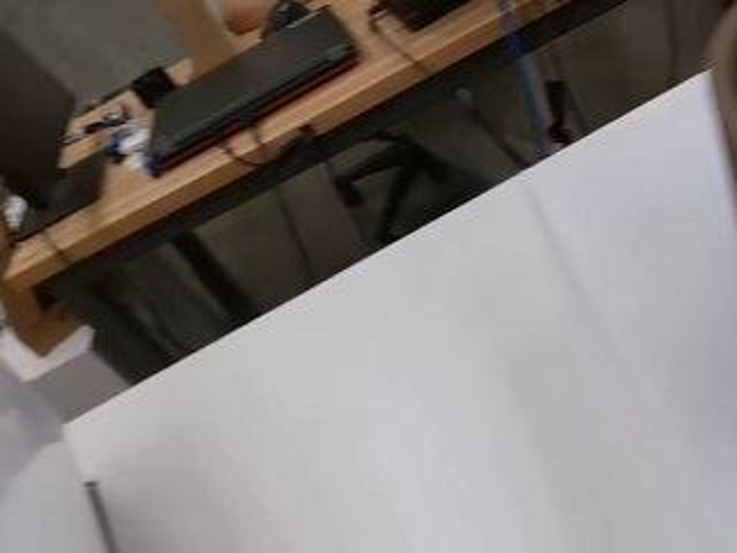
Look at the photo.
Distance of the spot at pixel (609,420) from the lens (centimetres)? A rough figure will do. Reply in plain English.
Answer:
The spot at pixel (609,420) lies at roughly 37 centimetres from the camera.
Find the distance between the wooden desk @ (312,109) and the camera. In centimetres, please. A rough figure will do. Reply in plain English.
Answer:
The distance between the lens and the wooden desk @ (312,109) is 96 centimetres.
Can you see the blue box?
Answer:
No
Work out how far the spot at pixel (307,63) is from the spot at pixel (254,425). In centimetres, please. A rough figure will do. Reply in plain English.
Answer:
Straight-line distance, the spot at pixel (307,63) to the spot at pixel (254,425): 64 centimetres.
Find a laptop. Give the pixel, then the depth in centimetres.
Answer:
(247,79), 104 centimetres
